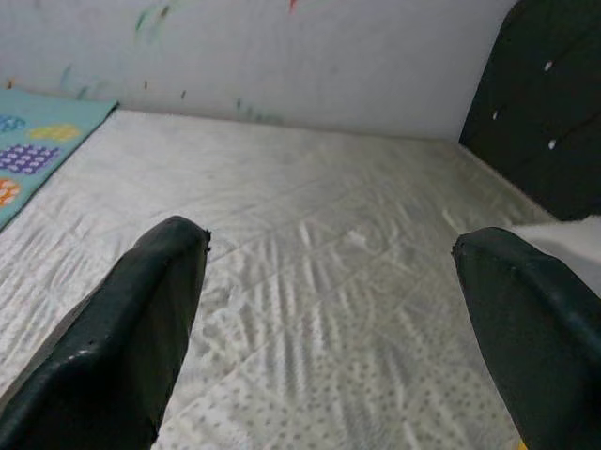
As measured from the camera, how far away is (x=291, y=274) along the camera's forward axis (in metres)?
0.689

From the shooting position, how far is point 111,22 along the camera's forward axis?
3.815 ft

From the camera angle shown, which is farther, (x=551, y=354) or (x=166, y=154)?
(x=166, y=154)

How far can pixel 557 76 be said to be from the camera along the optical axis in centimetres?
105.4

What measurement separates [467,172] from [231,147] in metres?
0.745

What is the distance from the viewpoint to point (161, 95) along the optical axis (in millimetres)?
1281

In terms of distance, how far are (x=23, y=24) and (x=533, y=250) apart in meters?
1.491

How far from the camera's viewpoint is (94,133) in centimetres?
107.1

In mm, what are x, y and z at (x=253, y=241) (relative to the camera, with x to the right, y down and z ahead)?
(-94, 39, 755)

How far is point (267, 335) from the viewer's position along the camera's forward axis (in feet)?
1.856

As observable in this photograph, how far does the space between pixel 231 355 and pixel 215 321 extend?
0.068 meters

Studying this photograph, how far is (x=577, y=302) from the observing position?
0.217 ft

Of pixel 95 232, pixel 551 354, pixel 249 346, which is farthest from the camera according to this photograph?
pixel 95 232

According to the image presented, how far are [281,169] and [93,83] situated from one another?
2.337ft

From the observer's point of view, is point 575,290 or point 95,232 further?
point 95,232

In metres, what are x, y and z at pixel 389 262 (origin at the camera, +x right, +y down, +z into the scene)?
(0.176, 0.081, 0.766)

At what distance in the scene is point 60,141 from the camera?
991mm

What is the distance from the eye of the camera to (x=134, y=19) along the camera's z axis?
3.819 feet

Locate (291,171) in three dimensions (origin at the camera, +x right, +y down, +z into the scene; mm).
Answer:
(-26, -139, 1052)

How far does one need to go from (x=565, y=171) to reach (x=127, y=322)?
3.967ft

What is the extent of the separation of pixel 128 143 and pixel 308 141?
0.545 meters

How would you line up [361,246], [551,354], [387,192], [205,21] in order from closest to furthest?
[551,354]
[361,246]
[387,192]
[205,21]

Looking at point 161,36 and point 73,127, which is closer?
point 73,127
